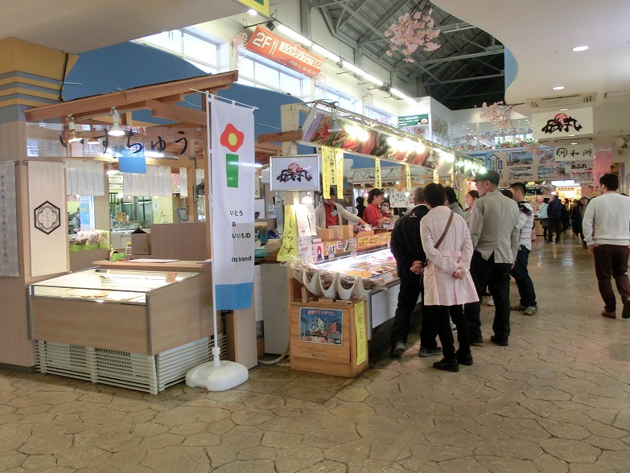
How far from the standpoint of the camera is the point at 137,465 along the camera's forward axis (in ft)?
10.9

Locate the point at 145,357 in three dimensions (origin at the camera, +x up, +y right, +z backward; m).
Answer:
(-1.08, -1.52, -4.60)

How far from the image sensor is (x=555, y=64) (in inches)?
277

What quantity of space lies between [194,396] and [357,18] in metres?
16.2

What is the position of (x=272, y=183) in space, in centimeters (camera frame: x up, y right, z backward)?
(55, -44, -522)

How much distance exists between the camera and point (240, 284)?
15.9 ft

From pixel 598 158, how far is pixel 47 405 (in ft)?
52.4

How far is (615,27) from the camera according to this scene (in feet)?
18.4

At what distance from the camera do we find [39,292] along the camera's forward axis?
5.25 meters

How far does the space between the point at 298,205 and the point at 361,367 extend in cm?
170

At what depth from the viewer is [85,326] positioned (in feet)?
16.0

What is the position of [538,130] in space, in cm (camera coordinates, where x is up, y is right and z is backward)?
(208, 437, -1013)

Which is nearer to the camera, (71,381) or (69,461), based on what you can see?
(69,461)

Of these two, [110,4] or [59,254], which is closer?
[110,4]

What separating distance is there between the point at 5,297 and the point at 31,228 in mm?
790

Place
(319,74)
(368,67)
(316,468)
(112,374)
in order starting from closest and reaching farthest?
(316,468) → (112,374) → (319,74) → (368,67)

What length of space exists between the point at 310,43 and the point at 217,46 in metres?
2.88

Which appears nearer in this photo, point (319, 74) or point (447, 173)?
point (447, 173)

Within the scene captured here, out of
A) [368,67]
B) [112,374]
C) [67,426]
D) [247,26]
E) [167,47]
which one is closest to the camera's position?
[67,426]

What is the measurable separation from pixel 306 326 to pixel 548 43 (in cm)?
436

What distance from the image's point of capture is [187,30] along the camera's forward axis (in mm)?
12077

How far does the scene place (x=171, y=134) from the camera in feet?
22.5

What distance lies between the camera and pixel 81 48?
547 centimetres
